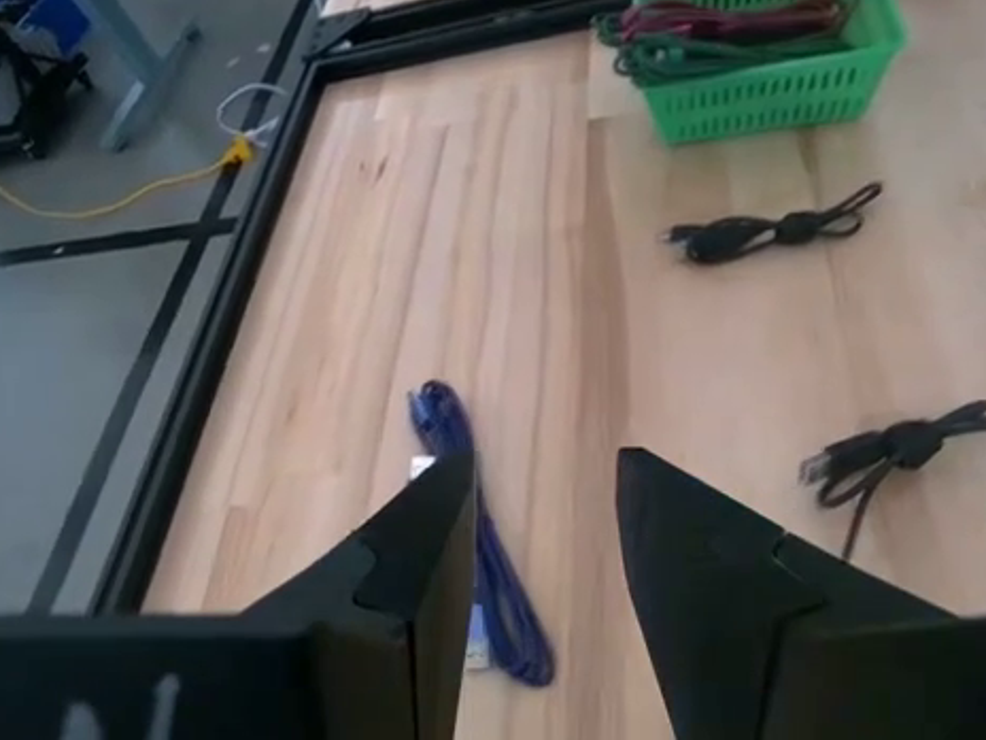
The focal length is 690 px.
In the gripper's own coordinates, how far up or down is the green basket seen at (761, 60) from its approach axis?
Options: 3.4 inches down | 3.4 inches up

3.4 inches up

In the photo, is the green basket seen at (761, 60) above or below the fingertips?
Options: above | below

above

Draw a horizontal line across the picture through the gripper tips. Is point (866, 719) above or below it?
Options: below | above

below

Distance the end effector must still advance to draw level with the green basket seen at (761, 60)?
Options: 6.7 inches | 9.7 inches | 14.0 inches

14.0 inches

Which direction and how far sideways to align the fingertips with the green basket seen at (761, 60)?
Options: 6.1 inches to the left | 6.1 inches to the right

6.1 inches to the right

